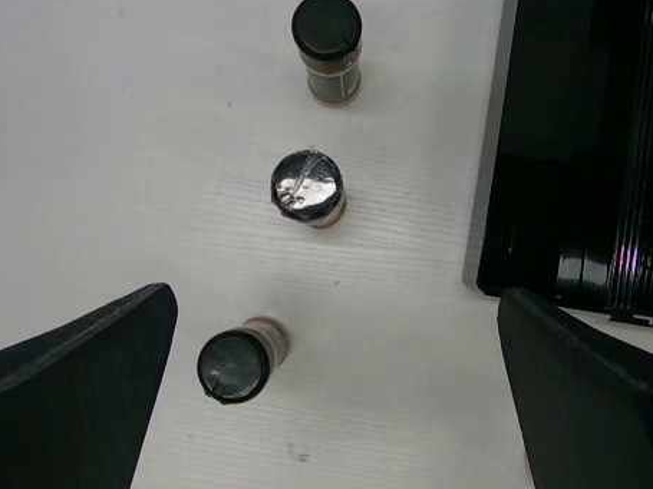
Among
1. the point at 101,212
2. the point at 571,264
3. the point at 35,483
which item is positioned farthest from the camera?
the point at 101,212

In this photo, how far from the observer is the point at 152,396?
0.455 ft

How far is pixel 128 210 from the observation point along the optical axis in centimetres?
43.0

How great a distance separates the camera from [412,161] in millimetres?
420

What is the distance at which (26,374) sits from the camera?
0.09 meters

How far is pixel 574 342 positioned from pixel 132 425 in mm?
94

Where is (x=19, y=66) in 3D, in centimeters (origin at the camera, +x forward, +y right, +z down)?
(44.0, -23.7, -13.7)

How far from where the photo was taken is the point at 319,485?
0.41 m

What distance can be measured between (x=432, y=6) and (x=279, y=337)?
0.28m

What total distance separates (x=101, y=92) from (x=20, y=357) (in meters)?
0.39

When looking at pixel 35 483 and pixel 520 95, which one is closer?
pixel 35 483

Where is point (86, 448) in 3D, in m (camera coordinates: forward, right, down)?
(0.105, -0.044, 0.037)

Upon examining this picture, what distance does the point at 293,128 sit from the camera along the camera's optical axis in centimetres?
42.6

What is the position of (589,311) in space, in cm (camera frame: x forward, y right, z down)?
(40.3, 19.4, 5.0)

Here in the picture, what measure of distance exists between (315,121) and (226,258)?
4.86 inches

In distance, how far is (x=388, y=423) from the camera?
1.354 feet

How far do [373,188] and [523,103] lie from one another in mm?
129

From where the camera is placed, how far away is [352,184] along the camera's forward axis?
422mm

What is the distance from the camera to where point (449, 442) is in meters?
0.41

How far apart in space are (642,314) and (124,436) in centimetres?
36.1

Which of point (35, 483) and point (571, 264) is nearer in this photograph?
point (35, 483)

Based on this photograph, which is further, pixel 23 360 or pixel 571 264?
pixel 571 264

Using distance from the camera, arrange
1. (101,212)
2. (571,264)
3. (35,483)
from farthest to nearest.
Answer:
(101,212) → (571,264) → (35,483)
